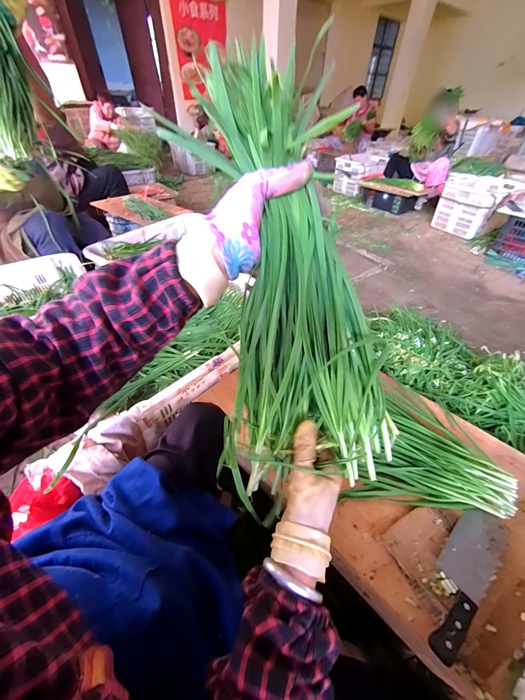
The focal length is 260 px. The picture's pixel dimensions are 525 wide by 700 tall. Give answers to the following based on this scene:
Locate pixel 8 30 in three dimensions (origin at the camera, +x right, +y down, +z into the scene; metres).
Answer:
(-0.602, -0.754, 0.618)

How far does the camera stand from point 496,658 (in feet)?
1.216

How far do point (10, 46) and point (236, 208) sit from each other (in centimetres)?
92.0

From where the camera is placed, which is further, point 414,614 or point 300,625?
point 414,614

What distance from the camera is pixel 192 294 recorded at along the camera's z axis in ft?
0.881

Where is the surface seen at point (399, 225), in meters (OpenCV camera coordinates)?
(1.079, -0.978, 2.063)

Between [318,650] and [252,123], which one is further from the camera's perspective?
[252,123]

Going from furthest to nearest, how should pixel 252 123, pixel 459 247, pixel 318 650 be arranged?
pixel 459 247
pixel 252 123
pixel 318 650

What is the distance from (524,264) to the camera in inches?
62.98

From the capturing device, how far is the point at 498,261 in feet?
5.404

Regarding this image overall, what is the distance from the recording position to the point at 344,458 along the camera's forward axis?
0.292 m

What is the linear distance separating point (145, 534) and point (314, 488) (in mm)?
261

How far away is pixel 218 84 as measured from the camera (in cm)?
24.0

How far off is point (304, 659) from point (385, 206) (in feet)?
9.036

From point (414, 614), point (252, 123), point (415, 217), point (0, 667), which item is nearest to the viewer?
point (0, 667)

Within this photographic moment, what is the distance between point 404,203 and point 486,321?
1.435 metres

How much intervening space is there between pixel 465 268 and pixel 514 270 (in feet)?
0.873

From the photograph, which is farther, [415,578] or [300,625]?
[415,578]

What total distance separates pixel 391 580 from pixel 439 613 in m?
0.069

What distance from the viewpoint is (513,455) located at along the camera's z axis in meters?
0.589

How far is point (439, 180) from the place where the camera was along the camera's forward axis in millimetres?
2119

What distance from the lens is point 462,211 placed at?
1.828 m

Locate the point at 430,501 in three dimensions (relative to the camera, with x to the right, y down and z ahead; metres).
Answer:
(0.329, 0.296, 0.511)
